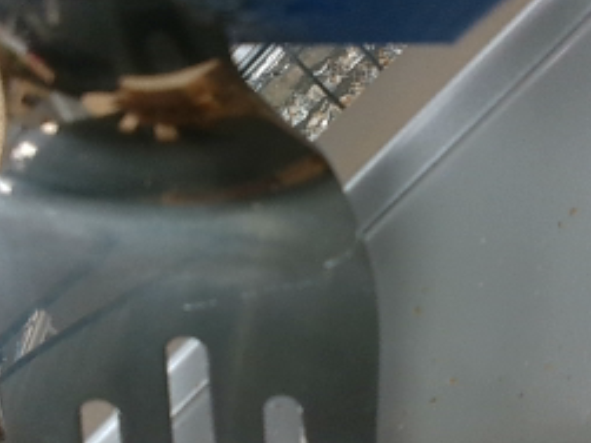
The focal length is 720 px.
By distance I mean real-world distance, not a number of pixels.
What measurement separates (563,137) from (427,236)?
31mm

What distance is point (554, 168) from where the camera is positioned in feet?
0.452

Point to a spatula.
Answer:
[182,253]

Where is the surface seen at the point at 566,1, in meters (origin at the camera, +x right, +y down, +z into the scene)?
(0.049, -0.040, 0.131)

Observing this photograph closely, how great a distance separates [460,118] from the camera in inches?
5.32

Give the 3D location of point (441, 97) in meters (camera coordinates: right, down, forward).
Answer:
(0.027, -0.023, 0.134)

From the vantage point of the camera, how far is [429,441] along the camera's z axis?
0.150 metres

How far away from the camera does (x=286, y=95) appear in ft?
0.951

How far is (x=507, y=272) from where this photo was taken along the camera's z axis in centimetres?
14.2

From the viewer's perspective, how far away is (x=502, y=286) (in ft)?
0.469

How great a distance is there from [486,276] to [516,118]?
0.102 ft

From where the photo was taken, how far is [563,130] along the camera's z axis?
0.136 m

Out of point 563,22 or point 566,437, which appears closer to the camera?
point 563,22

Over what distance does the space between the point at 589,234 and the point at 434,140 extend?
1.43 inches

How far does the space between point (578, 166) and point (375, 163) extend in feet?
0.126

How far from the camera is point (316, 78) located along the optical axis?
0.949ft
